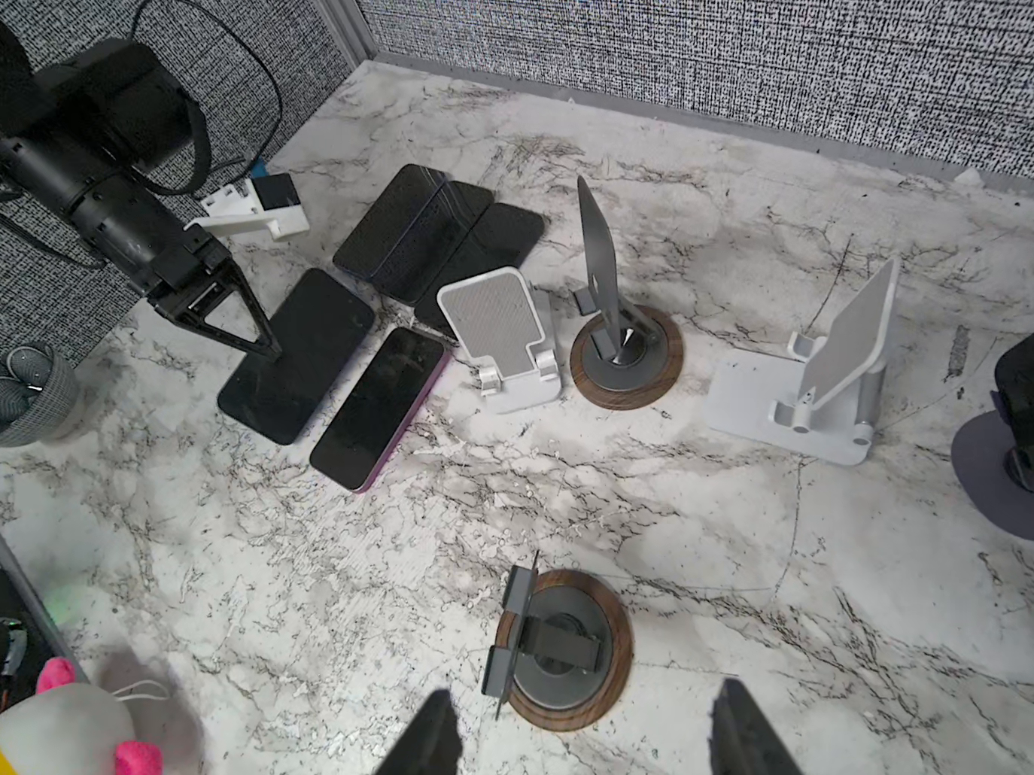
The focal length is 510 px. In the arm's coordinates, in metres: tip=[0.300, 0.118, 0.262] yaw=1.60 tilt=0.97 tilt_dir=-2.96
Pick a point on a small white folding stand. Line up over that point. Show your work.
Small white folding stand: at (497, 314)
Spot straight below the gripper: (649, 715)
Offset right in the image ~ -0.086 m
Offset up in the image ~ 0.250 m
Image right, in the arm's axes = (cos(yaw), sin(yaw)) = (cos(1.60), sin(1.60)) = (-0.029, 1.000)
Image up, in the arm's axes = (-sin(yaw), cos(yaw)) = (-1.000, -0.029)
Move = offset right * image right + offset up * image up = -0.086 * (-0.029, 1.000) + 0.250 * (-1.000, -0.029) = (-0.248, -0.093) m
Goal = tip + move = (0.300, 0.118) + (-0.248, -0.093) = (0.052, 0.025) m
Length of the move = sqrt((-0.248)**2 + (-0.093)**2) = 0.265 m
Lined up before the move (within 0.02 m)? 0.265 >= 0.02, so no
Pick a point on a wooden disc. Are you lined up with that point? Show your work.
Wooden disc: at (558, 719)
Spot straight below the gripper: (649, 715)
Offset right in the image ~ -0.057 m
Offset up in the image ~ -0.001 m
Image right, in the arm's axes = (cos(yaw), sin(yaw)) = (cos(1.60), sin(1.60)) = (-0.029, 1.000)
Image up, in the arm's axes = (-sin(yaw), cos(yaw)) = (-1.000, -0.029)
Move = offset right * image right + offset up * image up = -0.057 * (-0.029, 1.000) + (-0.001) * (-1.000, -0.029) = (0.003, -0.057) m
Goal = tip + move = (0.300, 0.118) + (0.003, -0.057) = (0.303, 0.061) m
Length of the move = sqrt(0.003**2 + (-0.057)**2) = 0.057 m
Lined up (within 0.02 m)? 0.057 >= 0.02, so no
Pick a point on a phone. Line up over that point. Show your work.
Phone: at (387, 396)
Spot straight below the gripper: (649, 715)
Offset right in the image ~ -0.214 m
Offset up in the image ~ 0.241 m
Image right, in the arm's axes = (cos(yaw), sin(yaw)) = (cos(1.60), sin(1.60)) = (-0.029, 1.000)
Image up, in the arm's axes = (-sin(yaw), cos(yaw)) = (-1.000, -0.029)
Move = offset right * image right + offset up * image up = -0.214 * (-0.029, 1.000) + 0.241 * (-1.000, -0.029) = (-0.235, -0.221) m
Goal = tip + move = (0.300, 0.118) + (-0.235, -0.221) = (0.065, -0.103) m
Length of the move = sqrt((-0.235)**2 + (-0.221)**2) = 0.323 m
Lined up before the move (within 0.02 m)? 0.323 >= 0.02, so no
